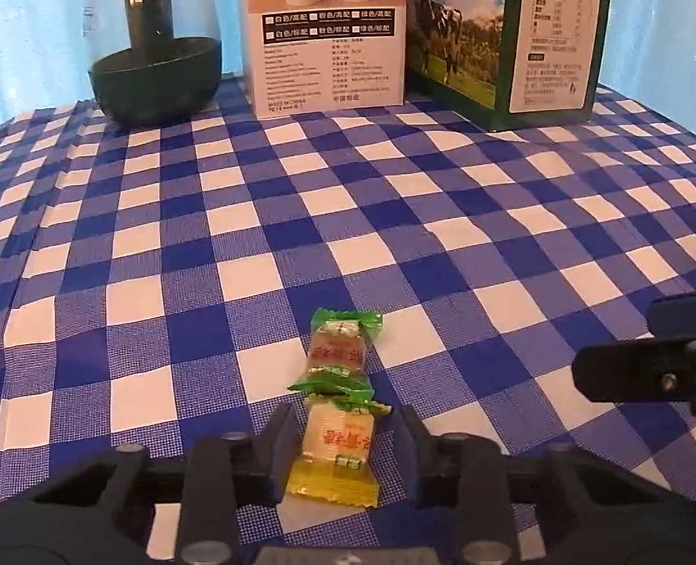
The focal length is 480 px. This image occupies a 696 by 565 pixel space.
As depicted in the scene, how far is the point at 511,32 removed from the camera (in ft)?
1.036

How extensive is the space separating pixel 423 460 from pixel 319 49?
1.160 ft

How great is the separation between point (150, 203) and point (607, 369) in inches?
10.45

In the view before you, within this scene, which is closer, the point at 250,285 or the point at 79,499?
the point at 79,499

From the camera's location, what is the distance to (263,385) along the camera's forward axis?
18.2cm

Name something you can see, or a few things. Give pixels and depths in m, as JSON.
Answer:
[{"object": "blue checked tablecloth", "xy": [167, 292], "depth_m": 0.219}, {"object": "dark humidifier", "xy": [155, 61], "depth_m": 0.365}, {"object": "white box", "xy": [326, 9], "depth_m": 0.343}, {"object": "green milk carton", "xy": [515, 2], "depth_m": 0.300}, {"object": "green-wrapped candy", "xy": [337, 353], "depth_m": 0.180}]

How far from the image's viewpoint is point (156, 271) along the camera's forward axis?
0.756 ft

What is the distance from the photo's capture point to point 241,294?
0.219m

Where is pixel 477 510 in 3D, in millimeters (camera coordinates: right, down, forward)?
(21, 37, 70)

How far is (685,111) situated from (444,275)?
81.2 centimetres

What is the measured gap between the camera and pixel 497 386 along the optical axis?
18.3 centimetres

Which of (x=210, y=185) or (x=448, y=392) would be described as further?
(x=210, y=185)

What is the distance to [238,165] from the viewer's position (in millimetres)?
318

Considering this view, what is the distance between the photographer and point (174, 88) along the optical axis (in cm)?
36.8

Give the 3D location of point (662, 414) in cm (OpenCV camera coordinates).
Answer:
(13.5, 5.5, 16.8)

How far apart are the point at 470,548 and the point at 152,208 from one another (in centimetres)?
27.1

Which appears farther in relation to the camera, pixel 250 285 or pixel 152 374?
pixel 250 285

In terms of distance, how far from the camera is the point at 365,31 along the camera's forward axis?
36.2 cm
